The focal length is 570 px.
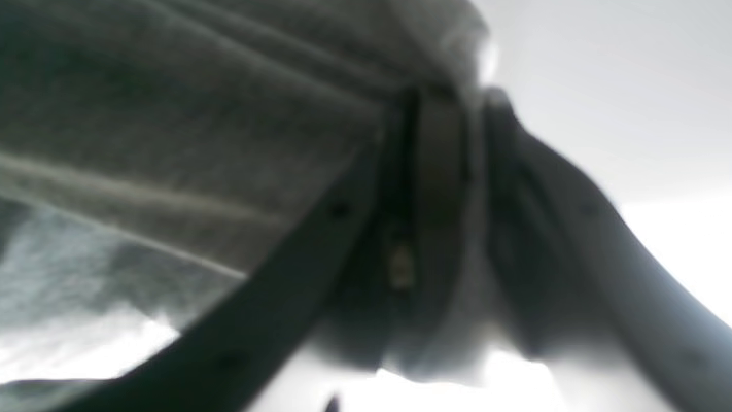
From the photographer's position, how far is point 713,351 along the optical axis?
0.183 feet

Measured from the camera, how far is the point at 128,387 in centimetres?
6.1

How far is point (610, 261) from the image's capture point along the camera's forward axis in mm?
70

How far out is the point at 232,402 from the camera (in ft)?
0.19

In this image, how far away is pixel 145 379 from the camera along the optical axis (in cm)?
6.2

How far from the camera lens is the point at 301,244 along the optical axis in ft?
0.27

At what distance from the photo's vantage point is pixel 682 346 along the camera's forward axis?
5.7 cm
